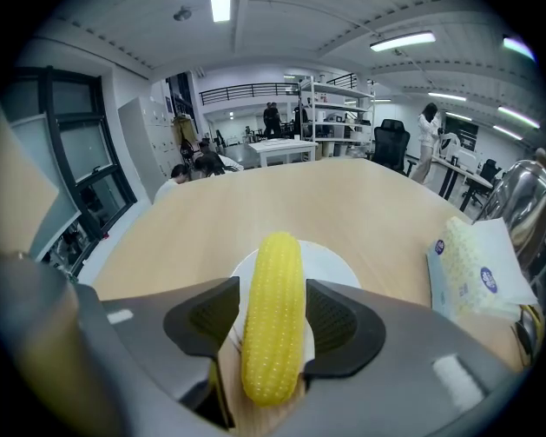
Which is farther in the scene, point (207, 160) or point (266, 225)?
point (207, 160)

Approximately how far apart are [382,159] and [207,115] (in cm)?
639.2

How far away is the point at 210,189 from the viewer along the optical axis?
0.423 m

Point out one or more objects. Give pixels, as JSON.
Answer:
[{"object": "railed mezzanine", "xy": [247, 90]}]

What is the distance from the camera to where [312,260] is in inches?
6.53

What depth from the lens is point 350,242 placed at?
0.617ft

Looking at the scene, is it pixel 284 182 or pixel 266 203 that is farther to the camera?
pixel 284 182

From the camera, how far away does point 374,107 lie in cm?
205.6

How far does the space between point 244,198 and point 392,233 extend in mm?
340

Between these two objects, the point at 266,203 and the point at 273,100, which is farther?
the point at 273,100

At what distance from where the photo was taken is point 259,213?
0.279m

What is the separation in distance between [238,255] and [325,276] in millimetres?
127

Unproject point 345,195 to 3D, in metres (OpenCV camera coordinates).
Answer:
(0.186, -0.059, 0.304)

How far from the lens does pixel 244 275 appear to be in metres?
0.154

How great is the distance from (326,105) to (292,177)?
301.7 cm

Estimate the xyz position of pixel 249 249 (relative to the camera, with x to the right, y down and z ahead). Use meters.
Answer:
(-0.037, 0.050, 0.203)

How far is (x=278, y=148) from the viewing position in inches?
41.31

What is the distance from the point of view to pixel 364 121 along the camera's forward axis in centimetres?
238.1
